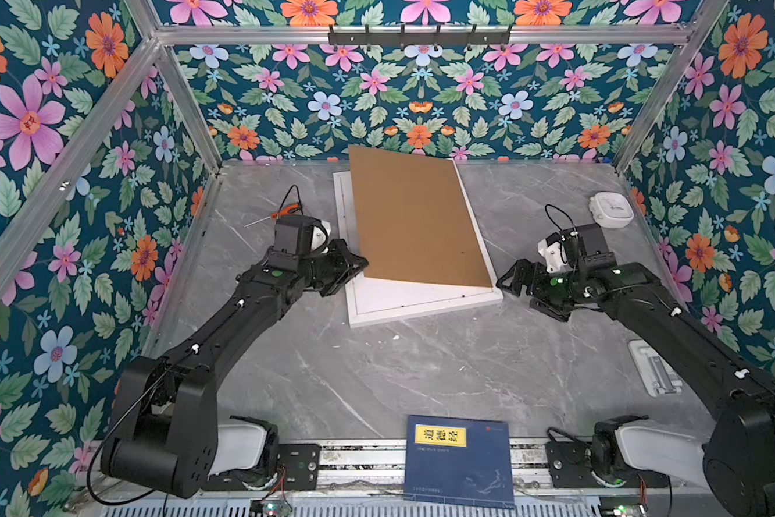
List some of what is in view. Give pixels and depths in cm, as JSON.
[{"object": "white round device", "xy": [609, 210], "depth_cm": 107.4}, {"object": "blue booklet", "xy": [464, 461], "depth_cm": 75.0}]
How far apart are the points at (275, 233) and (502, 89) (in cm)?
70.1
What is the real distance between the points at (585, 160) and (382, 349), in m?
0.814
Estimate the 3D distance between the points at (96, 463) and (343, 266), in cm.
56.9
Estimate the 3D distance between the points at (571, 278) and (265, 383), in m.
0.615
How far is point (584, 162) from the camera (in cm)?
125.1
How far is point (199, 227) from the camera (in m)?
1.118
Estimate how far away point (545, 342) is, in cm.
89.9
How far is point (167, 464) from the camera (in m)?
0.419
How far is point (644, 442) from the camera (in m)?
0.593
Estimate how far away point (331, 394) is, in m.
0.838
